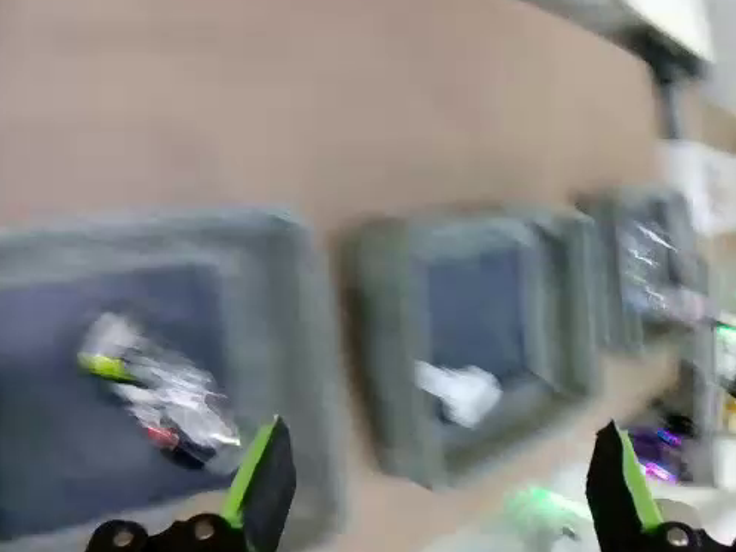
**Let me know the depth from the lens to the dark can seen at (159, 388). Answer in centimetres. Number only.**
35.4

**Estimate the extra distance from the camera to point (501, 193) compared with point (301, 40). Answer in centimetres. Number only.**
21.5

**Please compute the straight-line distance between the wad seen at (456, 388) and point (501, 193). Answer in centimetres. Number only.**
28.5

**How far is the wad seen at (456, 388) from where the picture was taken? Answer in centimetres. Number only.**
56.4

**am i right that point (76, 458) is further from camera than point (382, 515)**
no

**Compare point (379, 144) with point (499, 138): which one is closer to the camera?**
point (379, 144)

